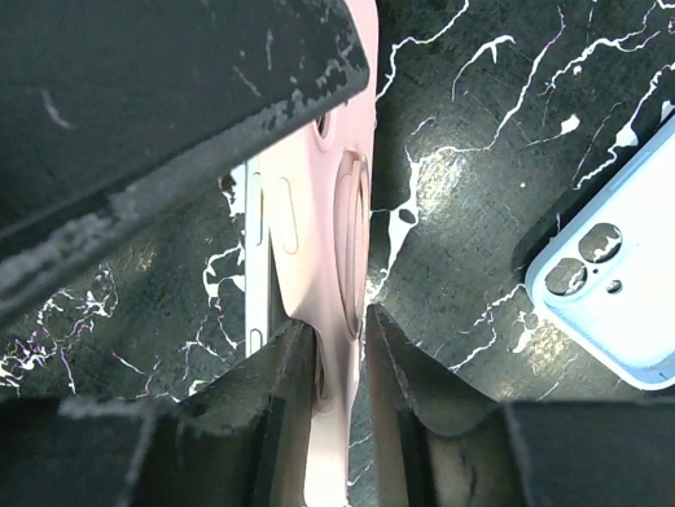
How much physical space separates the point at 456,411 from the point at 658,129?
0.512 ft

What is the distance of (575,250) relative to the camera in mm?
190

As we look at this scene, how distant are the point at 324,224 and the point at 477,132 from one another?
0.283ft

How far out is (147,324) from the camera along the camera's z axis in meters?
0.214

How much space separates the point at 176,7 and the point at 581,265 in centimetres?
18.4

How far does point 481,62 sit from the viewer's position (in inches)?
6.81

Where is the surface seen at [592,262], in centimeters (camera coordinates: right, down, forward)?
(9.8, 0.3, 19.3)

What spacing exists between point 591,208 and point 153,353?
18.4 centimetres

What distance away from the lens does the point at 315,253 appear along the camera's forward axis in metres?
0.123

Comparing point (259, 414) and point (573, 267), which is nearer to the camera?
point (259, 414)

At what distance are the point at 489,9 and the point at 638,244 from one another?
0.334ft

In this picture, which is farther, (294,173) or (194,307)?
(194,307)

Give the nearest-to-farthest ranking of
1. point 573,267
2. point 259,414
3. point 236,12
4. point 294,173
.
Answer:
1. point 236,12
2. point 259,414
3. point 294,173
4. point 573,267

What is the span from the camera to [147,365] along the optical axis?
22.0 cm

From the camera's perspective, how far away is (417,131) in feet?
0.596

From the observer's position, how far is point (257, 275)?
0.128 m

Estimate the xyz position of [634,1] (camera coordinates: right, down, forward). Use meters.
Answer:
(0.098, -0.083, 0.164)

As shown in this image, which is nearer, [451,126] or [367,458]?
[451,126]

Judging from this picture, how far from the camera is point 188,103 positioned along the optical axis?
0.163 feet

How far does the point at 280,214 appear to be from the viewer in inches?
4.71

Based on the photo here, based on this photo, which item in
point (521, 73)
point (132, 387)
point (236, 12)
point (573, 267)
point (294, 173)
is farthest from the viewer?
point (132, 387)

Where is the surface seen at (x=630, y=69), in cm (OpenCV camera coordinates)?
(10.1, -6.3, 17.1)
